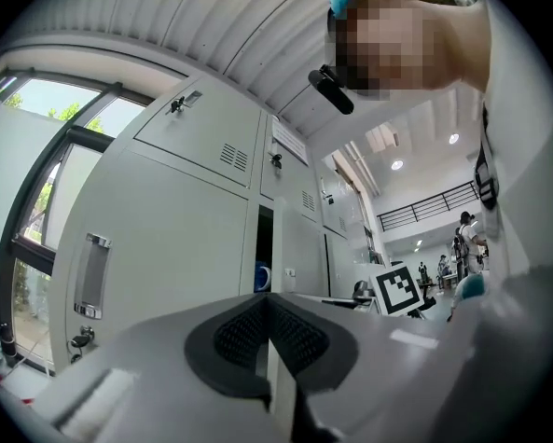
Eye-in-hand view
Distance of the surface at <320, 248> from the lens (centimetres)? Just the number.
43.9
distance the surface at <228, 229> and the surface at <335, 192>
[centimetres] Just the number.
65.6
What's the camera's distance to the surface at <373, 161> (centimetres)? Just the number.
427.6
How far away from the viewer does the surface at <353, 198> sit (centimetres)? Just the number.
110.3
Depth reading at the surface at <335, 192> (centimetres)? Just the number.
73.3
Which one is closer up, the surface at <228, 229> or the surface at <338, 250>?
surface at <228, 229>
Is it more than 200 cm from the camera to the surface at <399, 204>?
yes
